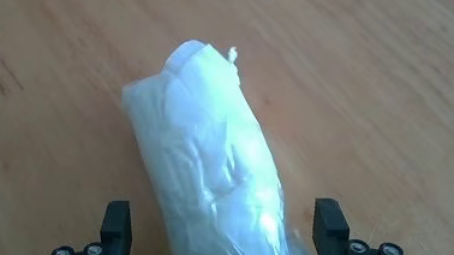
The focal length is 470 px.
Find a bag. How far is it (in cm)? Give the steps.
Pixel: (216, 173)
Endpoints: (161, 210), (276, 167)
Apparent size = √((276 - 161)² + (210 - 167)²) = 123 px
True size ≈ 4.2 cm
Distance = focal length · true size / apparent size = 470 · 4.2 / 123 = 16.0 cm
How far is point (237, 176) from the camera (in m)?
0.15
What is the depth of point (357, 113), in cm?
20.6
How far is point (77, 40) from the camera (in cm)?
24.0
